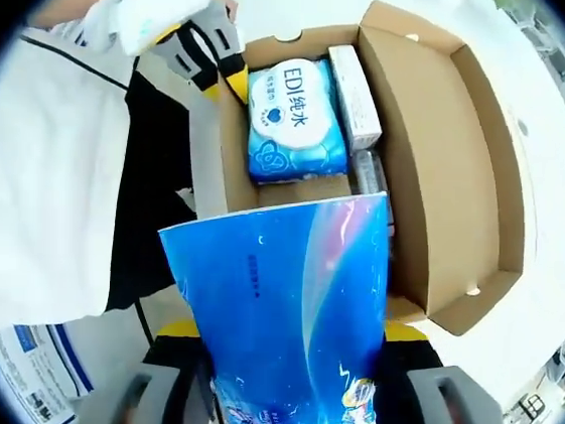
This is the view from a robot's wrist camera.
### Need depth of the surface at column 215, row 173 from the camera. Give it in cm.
27.2 cm

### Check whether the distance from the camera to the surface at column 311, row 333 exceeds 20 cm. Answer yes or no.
no

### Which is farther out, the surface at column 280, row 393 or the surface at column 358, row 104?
the surface at column 358, row 104

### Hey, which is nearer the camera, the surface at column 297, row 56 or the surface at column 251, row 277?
the surface at column 251, row 277

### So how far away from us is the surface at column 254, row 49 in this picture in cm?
17.7 cm

